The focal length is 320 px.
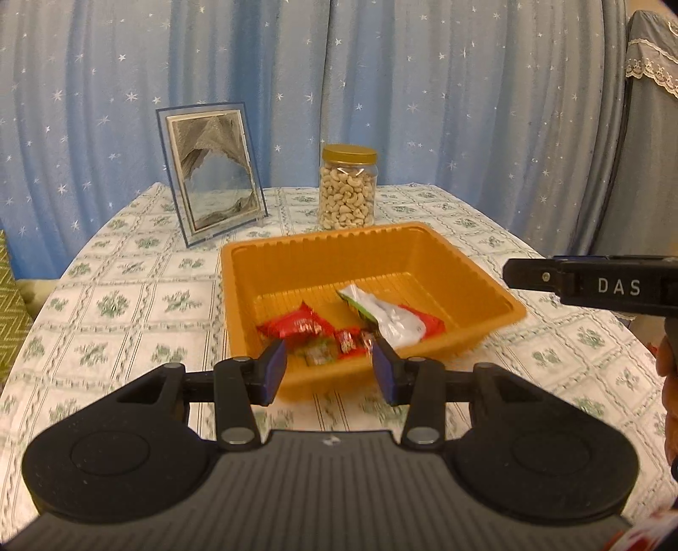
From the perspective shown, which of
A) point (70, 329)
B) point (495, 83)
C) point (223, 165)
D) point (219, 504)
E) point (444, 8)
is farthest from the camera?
point (495, 83)

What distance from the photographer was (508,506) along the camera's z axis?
35 millimetres

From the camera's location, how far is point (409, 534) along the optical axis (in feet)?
0.114

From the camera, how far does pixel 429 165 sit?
820mm

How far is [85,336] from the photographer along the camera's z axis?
0.280m

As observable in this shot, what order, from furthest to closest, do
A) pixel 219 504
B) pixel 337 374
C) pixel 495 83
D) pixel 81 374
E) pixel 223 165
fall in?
1. pixel 495 83
2. pixel 223 165
3. pixel 81 374
4. pixel 337 374
5. pixel 219 504

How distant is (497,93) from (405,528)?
1089mm

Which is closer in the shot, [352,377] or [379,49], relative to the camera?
[352,377]

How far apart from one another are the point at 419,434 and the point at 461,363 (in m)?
0.263

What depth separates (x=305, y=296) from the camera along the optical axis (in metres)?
0.379

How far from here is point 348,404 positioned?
0.823ft

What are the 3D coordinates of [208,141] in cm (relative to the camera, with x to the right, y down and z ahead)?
(-19.2, -20.0, 44.7)

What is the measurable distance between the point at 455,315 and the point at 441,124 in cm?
62.5

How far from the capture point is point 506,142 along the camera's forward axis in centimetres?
83.8

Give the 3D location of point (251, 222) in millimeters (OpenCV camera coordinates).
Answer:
(-140, -81, 549)

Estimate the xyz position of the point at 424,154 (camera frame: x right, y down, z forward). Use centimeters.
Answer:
(25.7, -31.1, 80.6)

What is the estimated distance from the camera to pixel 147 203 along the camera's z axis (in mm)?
604

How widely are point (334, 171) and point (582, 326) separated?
44.6cm

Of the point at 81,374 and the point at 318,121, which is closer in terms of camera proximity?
the point at 81,374

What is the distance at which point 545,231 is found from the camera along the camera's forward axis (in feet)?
3.698

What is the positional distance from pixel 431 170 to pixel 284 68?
47.6 centimetres

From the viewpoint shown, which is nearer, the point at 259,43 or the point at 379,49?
the point at 259,43

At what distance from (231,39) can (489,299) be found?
0.748 m
